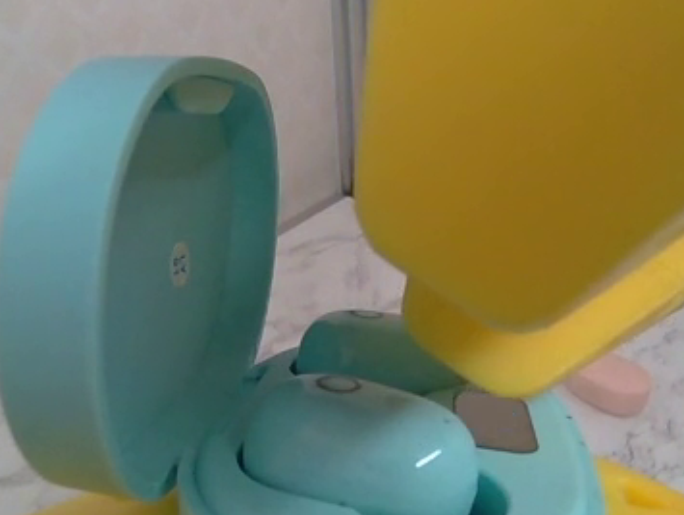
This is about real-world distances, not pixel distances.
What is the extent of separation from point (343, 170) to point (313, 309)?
28.8 centimetres

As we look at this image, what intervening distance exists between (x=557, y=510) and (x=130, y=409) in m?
0.04

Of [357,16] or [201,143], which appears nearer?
[201,143]

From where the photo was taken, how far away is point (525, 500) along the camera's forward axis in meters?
0.06

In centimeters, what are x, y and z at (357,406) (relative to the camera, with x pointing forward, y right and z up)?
(6.6, 0.1, -1.3)

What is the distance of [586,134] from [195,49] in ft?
2.27

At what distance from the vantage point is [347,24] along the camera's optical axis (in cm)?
83.0

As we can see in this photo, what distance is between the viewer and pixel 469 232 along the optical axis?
0.152ft

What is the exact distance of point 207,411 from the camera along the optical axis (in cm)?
8.1

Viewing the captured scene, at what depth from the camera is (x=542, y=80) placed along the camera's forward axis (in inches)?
1.57

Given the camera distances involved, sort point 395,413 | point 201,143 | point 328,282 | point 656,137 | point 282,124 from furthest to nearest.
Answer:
point 282,124
point 328,282
point 201,143
point 395,413
point 656,137

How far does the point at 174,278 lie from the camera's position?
0.273ft

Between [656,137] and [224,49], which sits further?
[224,49]

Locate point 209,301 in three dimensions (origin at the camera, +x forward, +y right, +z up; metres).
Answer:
(0.094, -0.016, -0.005)

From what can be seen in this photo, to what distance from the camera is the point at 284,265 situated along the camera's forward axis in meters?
0.74

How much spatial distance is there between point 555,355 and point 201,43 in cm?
67.5

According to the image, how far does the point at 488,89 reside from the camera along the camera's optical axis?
42 millimetres

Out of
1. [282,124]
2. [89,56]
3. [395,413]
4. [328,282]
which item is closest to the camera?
[395,413]

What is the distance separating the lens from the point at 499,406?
8.0cm

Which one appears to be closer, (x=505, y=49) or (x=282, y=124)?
(x=505, y=49)

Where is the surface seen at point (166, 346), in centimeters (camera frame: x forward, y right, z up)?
(8.1, -1.9, -0.9)

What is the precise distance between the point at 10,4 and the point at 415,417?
1.878 ft

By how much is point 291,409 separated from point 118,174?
26 millimetres
